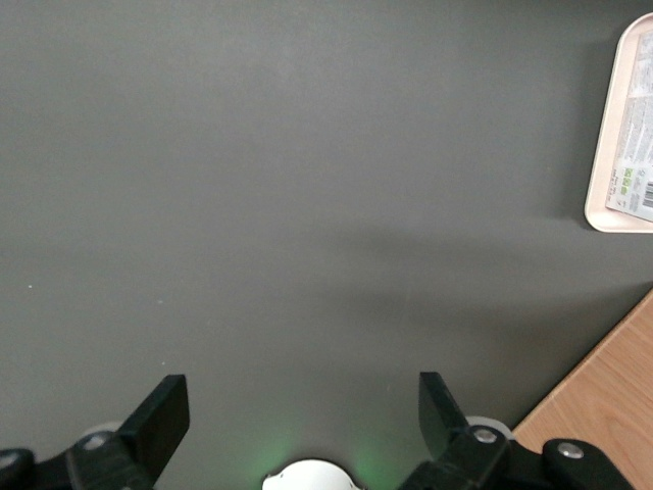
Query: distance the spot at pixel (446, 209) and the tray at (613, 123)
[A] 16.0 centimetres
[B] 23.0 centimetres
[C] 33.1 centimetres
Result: [B] 23.0 centimetres
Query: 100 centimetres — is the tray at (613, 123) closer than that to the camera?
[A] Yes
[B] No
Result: [A] Yes
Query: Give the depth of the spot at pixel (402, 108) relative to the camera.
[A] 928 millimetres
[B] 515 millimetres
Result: [B] 515 millimetres
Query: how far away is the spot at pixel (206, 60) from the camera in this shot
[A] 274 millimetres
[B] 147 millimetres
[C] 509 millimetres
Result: [C] 509 millimetres
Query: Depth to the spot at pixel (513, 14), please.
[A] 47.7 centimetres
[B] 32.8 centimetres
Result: [A] 47.7 centimetres
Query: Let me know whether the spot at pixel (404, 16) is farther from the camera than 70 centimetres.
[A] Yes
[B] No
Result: [B] No
